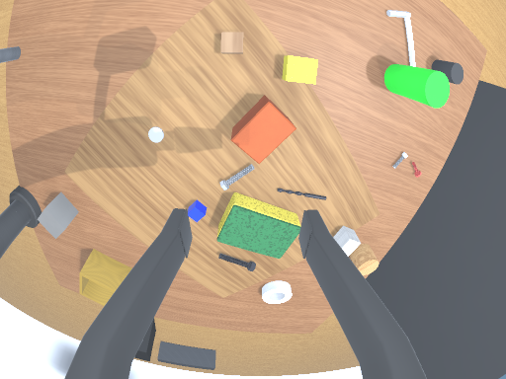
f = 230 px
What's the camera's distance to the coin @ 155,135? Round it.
10 inches from the camera.
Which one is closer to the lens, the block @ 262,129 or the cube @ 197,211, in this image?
The block.
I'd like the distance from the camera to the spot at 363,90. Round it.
Close to 10 inches.
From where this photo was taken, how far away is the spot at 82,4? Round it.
Approximately 6 inches.
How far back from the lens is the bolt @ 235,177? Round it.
Depth: 12 inches.
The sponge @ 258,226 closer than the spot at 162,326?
Yes.
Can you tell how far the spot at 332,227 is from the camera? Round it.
Its depth is about 14 inches.
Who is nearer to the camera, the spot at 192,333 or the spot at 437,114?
Looks like the spot at 437,114.
